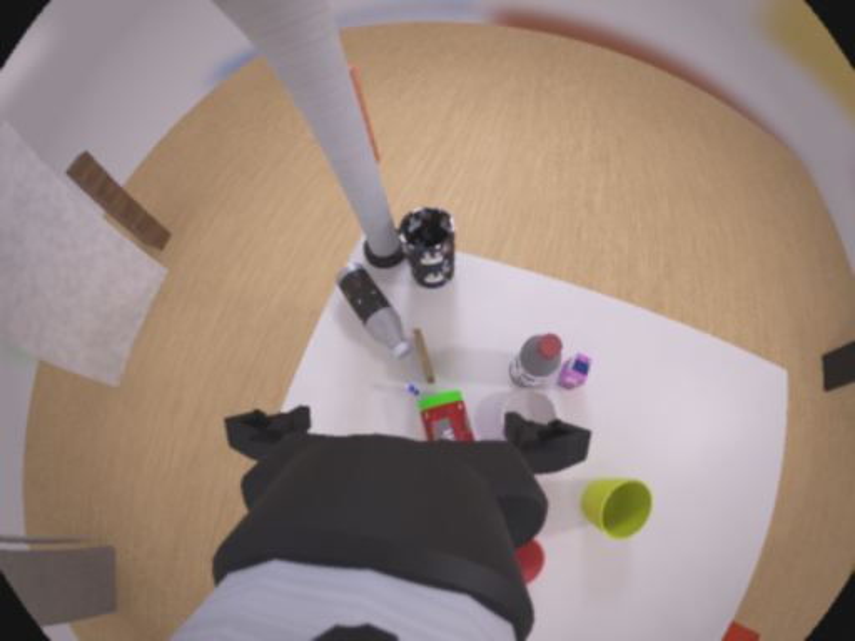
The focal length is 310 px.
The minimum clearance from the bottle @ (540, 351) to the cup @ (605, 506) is 19.0 centimetres.
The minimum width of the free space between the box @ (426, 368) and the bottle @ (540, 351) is 12.2 centimetres.
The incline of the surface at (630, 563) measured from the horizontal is 0 degrees.
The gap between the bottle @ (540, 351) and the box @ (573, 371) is 2.8 centimetres.
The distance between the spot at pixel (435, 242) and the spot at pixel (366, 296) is 16.3 centimetres.
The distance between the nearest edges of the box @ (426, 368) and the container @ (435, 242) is 9.4 centimetres.
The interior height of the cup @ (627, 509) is 8.7 centimetres.
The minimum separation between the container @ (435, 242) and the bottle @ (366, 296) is 6.3 centimetres.
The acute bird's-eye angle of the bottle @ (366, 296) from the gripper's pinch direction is 53 degrees.
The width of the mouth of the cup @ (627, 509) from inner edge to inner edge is 8.5 centimetres.
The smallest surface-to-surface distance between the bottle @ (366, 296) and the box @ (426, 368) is 0.9 centimetres.
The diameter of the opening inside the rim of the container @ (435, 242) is 7.7 centimetres.
